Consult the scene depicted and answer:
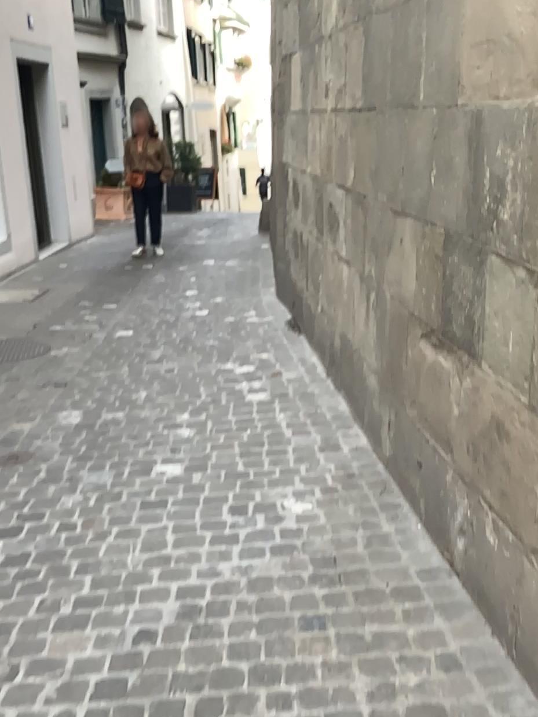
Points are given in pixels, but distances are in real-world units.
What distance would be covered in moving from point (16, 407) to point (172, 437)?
1.06m

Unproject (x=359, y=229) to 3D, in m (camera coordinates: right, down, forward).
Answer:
(0.39, -0.55, 3.98)

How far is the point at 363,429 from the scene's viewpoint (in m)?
4.12

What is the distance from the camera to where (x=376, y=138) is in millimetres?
3571

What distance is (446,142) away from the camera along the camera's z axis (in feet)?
9.03

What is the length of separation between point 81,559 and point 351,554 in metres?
0.90

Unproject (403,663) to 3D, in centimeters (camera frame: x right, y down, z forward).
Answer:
(35, 79, 240)

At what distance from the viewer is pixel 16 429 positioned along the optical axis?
4.49 m

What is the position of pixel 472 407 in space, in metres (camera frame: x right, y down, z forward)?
(0.57, 0.14, 2.63)

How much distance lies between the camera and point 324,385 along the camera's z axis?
484 cm

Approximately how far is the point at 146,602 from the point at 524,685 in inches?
44.6

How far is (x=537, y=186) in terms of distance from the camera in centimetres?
211

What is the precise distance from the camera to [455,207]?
8.91 feet

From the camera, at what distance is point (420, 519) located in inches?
125

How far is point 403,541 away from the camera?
10.1ft
